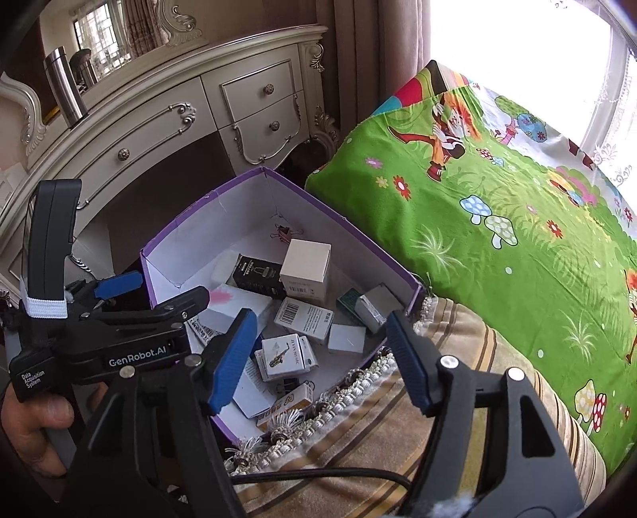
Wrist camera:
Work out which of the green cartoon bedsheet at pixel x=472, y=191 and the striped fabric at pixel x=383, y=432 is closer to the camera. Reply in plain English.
Weighing the green cartoon bedsheet against the striped fabric at pixel x=383, y=432 for camera distance, the nearer is the striped fabric.
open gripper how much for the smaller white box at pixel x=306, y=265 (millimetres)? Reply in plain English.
Measured across, the smaller white box at pixel x=306, y=265 comes to 52 mm.
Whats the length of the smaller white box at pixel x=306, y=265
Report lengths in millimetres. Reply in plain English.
The maximum extent of the smaller white box at pixel x=306, y=265 is roughly 73 mm.
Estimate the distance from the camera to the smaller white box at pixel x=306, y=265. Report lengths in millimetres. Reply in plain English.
The estimated depth of the smaller white box at pixel x=306, y=265 from the camera is 275 mm.
